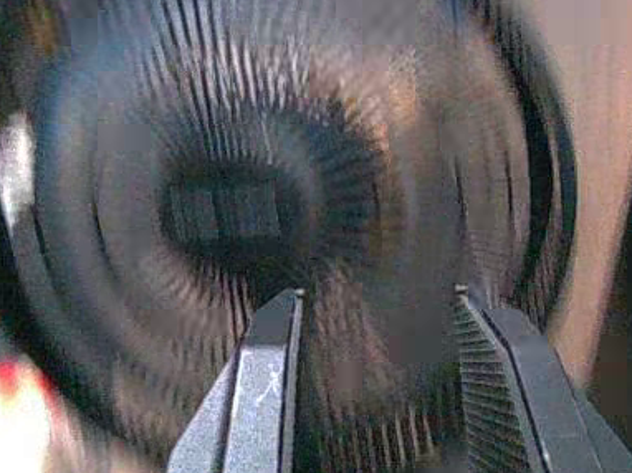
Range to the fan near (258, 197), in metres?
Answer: 0.355 metres.
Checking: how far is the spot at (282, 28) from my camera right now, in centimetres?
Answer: 33.8 centimetres.
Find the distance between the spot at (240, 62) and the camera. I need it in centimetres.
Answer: 34.5 centimetres.
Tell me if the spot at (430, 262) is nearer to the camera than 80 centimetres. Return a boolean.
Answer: True
